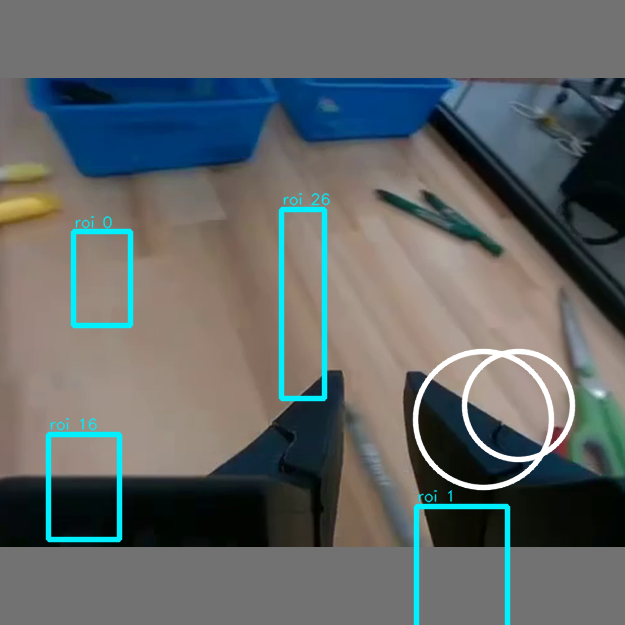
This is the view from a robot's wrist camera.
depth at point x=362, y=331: 0.267m.
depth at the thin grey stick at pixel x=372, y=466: 0.211m.
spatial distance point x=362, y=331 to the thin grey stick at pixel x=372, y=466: 0.087m.
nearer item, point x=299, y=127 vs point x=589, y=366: Point x=589, y=366.
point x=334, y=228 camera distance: 0.322m.
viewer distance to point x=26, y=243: 0.263m.
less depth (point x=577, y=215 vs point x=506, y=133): Point x=577, y=215.
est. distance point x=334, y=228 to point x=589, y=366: 0.204m.
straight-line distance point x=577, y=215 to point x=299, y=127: 2.029m.
